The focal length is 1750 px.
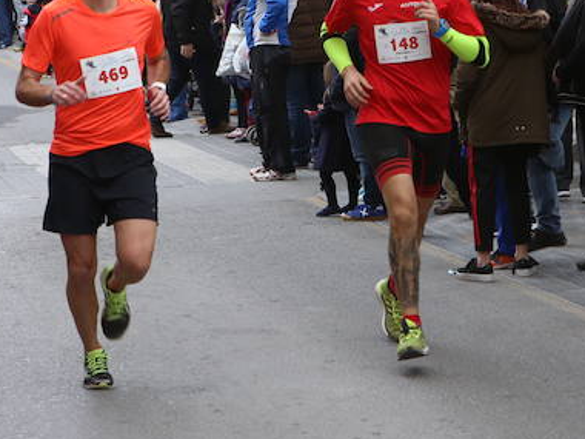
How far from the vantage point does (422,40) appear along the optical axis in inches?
309

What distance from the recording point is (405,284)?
7.77 meters

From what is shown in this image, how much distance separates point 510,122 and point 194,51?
826cm

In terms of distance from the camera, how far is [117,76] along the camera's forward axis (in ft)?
23.7

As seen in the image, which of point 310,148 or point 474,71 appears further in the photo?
point 310,148

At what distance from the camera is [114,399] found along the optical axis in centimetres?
724

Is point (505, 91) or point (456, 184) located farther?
point (456, 184)

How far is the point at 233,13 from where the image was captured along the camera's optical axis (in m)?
15.6

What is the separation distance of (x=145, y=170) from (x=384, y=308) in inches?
66.2

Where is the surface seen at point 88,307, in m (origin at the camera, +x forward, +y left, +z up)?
(7.40, 0.86, -0.37)

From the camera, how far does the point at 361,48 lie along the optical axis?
8.03 m

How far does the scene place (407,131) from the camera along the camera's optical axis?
25.8 feet

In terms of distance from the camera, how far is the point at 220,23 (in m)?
17.7

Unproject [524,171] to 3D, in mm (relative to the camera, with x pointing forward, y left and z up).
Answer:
(9686, -1287, 265)

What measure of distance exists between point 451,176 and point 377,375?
14.6 feet

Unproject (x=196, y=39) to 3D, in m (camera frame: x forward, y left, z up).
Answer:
(17.29, 0.95, 1.78)

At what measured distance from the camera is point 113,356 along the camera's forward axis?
8.04 metres

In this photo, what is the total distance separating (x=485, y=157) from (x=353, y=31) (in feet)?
3.64

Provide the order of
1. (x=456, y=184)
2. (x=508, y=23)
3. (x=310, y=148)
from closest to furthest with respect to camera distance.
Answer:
1. (x=508, y=23)
2. (x=456, y=184)
3. (x=310, y=148)

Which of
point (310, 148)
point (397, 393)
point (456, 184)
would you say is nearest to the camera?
point (397, 393)

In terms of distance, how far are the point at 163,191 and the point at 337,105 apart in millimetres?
2643

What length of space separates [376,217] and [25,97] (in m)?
4.98

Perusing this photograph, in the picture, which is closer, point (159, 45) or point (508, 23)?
point (159, 45)
